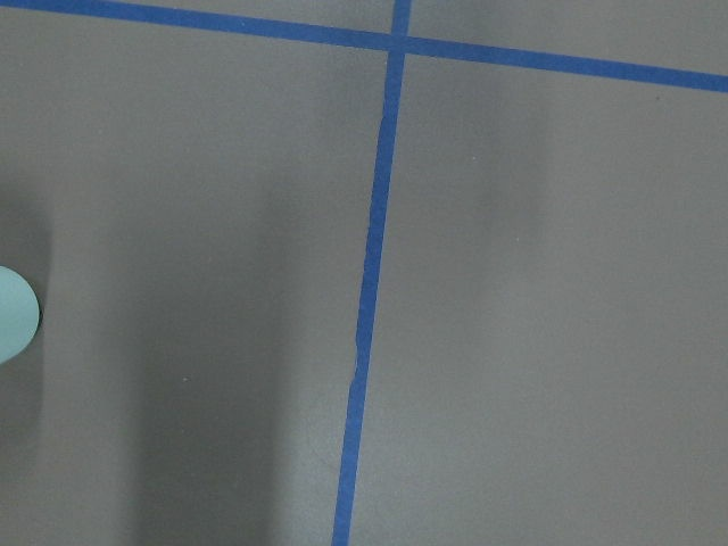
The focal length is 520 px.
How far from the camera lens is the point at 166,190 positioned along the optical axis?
0.311 m

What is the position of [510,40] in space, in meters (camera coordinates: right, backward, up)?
(0.087, -0.312, 0.137)

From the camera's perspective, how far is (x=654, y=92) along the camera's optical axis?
31.5 centimetres

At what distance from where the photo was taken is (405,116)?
1.026 ft

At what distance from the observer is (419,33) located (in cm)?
31.1

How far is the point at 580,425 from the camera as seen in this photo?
320 millimetres

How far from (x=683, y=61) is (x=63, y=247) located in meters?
0.387

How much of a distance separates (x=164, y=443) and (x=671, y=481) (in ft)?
1.019

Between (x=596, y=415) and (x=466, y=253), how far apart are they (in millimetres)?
127

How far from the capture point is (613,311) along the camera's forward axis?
0.318m

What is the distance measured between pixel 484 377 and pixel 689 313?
0.132 metres

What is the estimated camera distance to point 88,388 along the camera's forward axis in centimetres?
31.4

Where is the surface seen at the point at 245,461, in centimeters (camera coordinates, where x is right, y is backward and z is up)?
(-7.2, -31.7, -11.5)

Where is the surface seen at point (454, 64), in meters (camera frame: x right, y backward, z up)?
(0.054, -0.312, 0.123)

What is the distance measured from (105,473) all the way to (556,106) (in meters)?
0.350

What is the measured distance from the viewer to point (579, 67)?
1.027 ft

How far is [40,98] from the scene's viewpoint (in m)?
0.308

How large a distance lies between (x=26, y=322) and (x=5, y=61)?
15.4 centimetres
